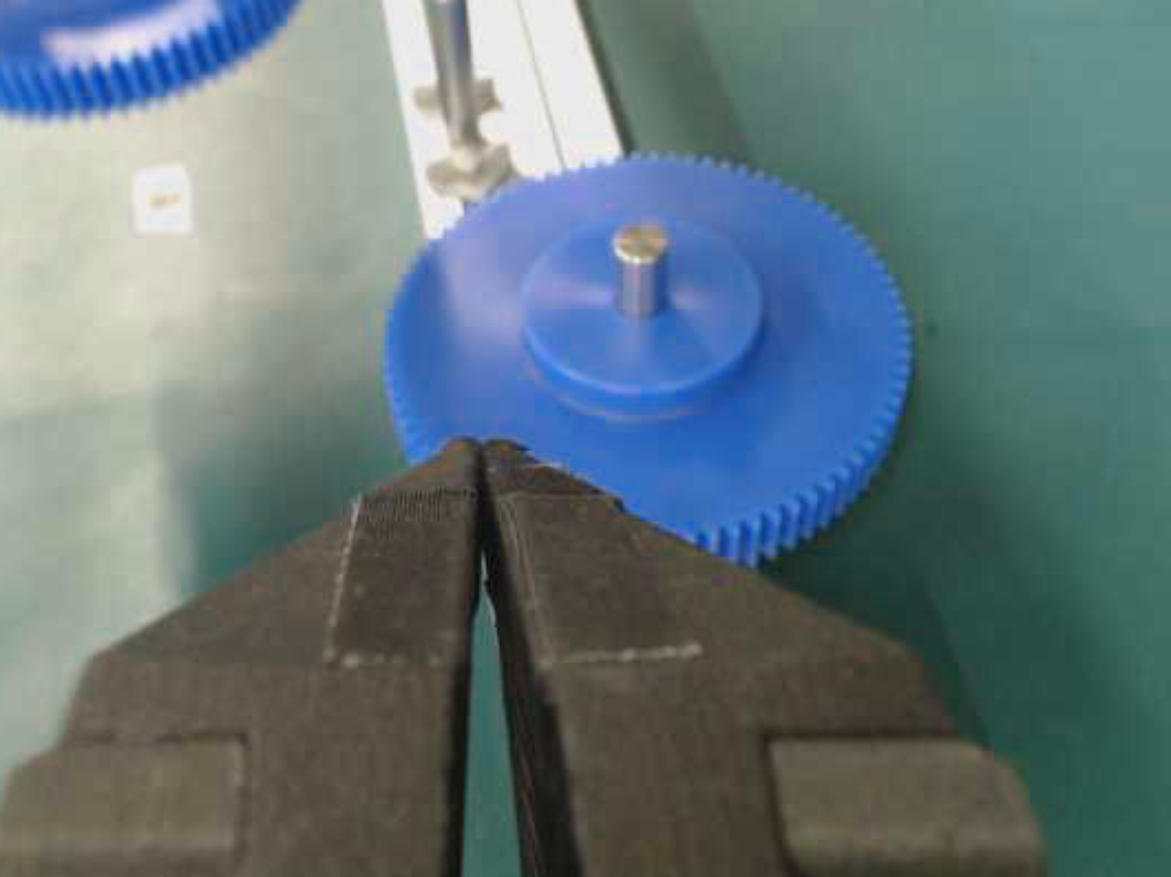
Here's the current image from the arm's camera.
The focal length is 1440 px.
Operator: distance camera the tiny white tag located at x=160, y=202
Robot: Approximately 45.5 centimeters.
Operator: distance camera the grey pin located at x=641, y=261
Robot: Approximately 30.5 centimeters.
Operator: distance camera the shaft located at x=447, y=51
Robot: Approximately 38.5 centimeters.
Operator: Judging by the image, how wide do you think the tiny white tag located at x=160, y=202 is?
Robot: Maybe 2.0 centimeters.
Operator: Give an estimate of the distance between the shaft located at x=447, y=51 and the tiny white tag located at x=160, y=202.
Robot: It's about 11.9 centimeters.
